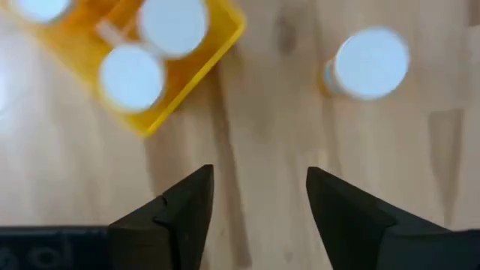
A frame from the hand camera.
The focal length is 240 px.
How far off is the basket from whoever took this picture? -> 17.9 centimeters
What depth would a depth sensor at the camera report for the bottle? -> 15.9 centimeters
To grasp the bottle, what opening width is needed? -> 4.7 centimeters
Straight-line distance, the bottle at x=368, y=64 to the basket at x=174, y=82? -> 13.5 centimeters
